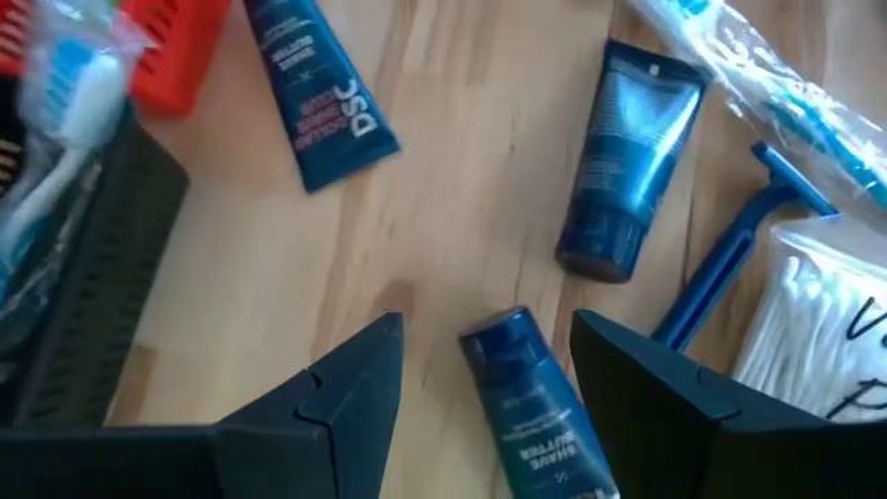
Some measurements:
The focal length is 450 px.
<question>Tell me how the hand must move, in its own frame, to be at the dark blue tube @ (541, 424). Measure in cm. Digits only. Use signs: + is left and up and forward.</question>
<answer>(-2.0, -5.7, 2.8)</answer>
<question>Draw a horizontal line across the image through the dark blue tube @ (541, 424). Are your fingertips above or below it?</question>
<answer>above</answer>
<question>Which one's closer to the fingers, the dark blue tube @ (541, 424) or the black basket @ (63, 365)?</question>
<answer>dark blue tube</answer>
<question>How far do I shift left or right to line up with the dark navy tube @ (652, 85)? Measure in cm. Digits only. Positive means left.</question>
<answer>-7.0</answer>
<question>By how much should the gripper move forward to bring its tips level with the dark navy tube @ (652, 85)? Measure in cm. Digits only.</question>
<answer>9.7</answer>
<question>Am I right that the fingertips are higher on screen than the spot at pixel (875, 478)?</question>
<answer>yes</answer>
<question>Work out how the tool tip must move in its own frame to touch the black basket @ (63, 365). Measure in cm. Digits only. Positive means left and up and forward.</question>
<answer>(15.2, -4.0, 3.9)</answer>
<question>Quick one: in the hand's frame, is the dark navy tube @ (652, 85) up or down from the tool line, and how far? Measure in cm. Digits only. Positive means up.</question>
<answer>5.4</answer>
